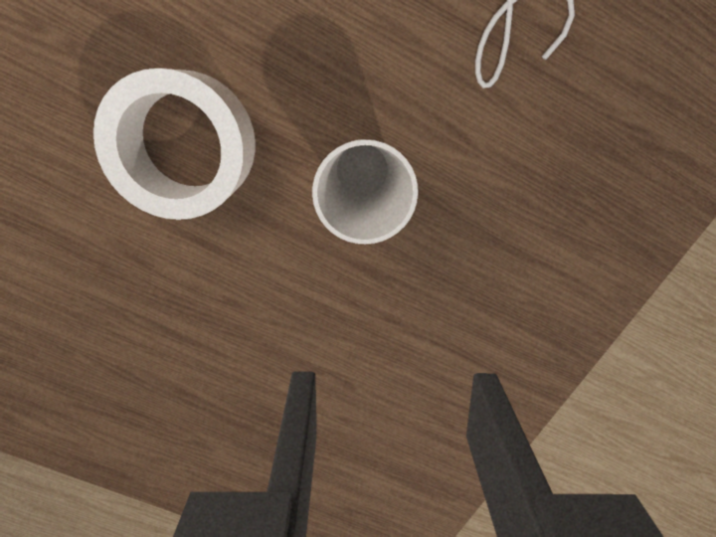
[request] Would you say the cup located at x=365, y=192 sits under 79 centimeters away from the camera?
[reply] Yes
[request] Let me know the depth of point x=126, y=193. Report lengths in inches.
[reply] 14.3 inches
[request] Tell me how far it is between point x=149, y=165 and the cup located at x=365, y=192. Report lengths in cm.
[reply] 17.9 centimeters
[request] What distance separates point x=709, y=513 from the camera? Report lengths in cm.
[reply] 142.6 centimeters
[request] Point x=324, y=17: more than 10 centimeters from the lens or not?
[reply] Yes
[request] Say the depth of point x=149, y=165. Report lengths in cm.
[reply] 39.5 centimeters
